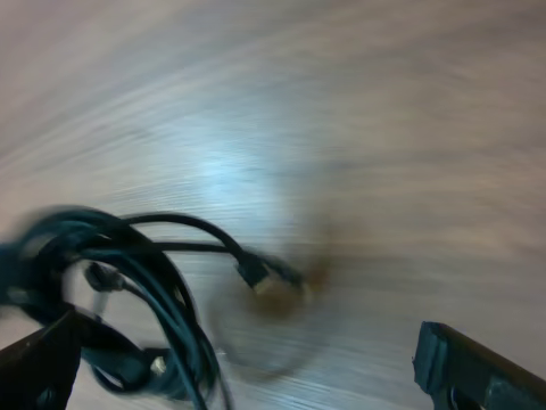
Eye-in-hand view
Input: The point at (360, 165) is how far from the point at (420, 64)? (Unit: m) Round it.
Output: Approx. 0.06 metres
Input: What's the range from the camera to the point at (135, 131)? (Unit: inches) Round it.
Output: Approx. 13 inches
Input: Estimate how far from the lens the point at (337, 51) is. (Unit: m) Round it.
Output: Approx. 0.23 metres
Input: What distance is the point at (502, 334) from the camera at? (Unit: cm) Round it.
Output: Approx. 18 centimetres
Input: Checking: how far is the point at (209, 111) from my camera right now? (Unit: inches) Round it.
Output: Approx. 11 inches
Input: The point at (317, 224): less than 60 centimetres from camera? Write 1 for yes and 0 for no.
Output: 1
